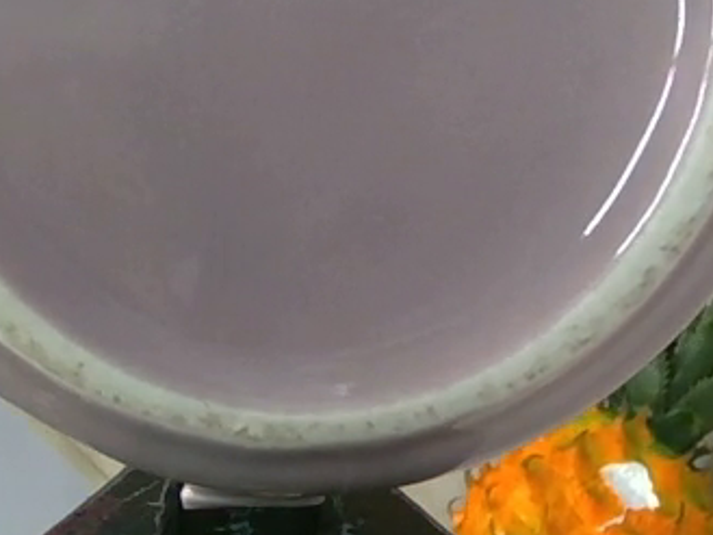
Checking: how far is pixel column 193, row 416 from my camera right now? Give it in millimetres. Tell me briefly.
Approximately 78 mm.

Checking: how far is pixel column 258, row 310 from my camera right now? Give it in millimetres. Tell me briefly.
Approximately 82 mm.

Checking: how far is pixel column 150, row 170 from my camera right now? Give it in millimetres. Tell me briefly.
Approximately 79 mm.

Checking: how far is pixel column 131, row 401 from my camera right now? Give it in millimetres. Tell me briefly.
Approximately 77 mm.

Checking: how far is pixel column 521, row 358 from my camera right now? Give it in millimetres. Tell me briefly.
Approximately 83 mm.

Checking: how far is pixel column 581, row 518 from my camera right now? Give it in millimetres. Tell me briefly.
Approximately 344 mm.

